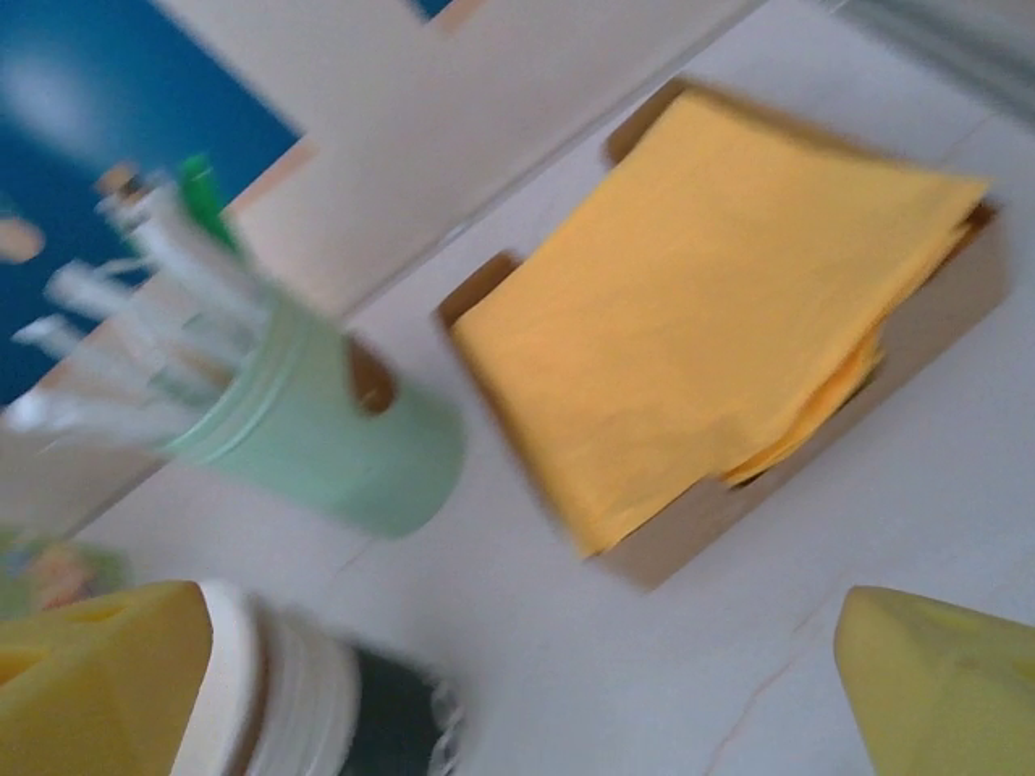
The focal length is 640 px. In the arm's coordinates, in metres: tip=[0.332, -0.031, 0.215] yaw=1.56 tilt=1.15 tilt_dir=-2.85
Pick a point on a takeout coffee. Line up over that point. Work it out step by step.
Takeout coffee: at (308, 712)
Spot straight below the gripper: (823, 735)
Offset right in the image ≈ -0.159 m
Offset up in the image ≈ 0.006 m
Image right, in the arm's axes = (cos(yaw), sin(yaw)) = (cos(1.56), sin(1.56)) = (0.011, 1.000)
Image up, in the arm's axes = (-sin(yaw), cos(yaw)) = (-1.000, 0.011)
Move = offset right * image right + offset up * image up = -0.159 * (0.011, 1.000) + 0.006 * (-1.000, 0.011) = (-0.008, -0.159) m
New position = tip + move = (0.332, -0.031) + (-0.008, -0.159) = (0.324, -0.190) m
Length of the move = sqrt((-0.008)^2 + (-0.159)^2) = 0.159 m
Lined up already (within 0.02 m)? 0.159 >= 0.02, so no
